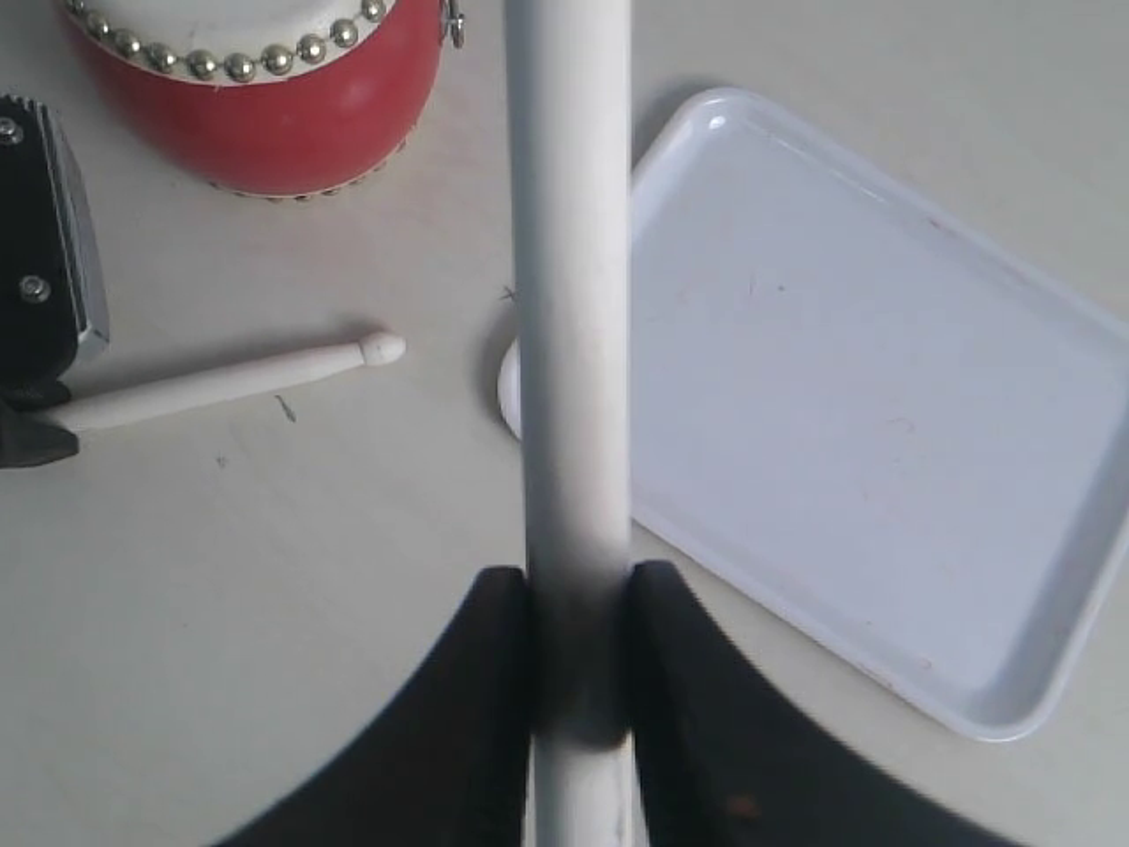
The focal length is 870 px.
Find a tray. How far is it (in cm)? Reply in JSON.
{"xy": [879, 431], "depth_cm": 38.2}
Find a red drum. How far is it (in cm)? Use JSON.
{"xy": [279, 97], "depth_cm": 29.3}
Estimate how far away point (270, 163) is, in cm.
32.5
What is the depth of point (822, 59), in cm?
42.5
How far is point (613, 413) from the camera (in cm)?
10.3
